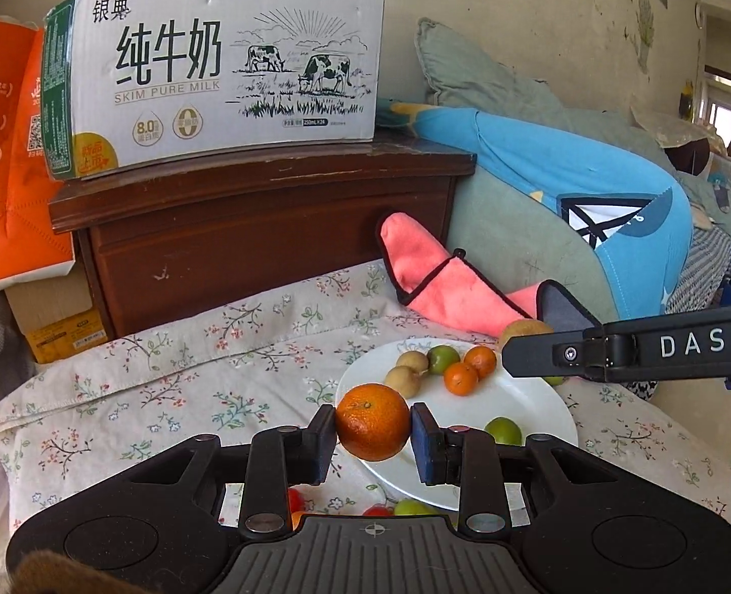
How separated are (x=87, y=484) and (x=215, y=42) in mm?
405

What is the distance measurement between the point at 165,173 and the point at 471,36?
904 millimetres

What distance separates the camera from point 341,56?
1.217ft

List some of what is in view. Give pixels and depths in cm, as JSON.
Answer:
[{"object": "white plate", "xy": [538, 408], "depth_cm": 30.3}, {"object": "brown nightstand", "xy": [255, 225], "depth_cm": 36.1}, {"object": "milk carton box", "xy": [214, 69], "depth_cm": 30.5}]

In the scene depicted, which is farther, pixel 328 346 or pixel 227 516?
pixel 328 346

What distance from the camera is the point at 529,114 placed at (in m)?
0.811

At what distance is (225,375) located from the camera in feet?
1.070

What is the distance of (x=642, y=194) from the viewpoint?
11.71 inches

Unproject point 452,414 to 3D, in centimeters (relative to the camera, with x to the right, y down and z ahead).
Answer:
(7.2, 9.7, 29.8)

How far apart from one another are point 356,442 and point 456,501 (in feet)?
0.401

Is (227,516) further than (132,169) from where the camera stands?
No

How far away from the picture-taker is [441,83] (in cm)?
66.1

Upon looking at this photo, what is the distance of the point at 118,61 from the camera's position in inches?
9.65

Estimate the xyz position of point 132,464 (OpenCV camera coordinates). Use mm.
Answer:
(-176, 121, 223)

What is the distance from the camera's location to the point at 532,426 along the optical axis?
0.943 feet

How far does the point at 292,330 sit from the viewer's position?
391 mm

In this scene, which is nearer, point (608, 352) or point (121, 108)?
point (608, 352)

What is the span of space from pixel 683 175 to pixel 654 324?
187.8 centimetres
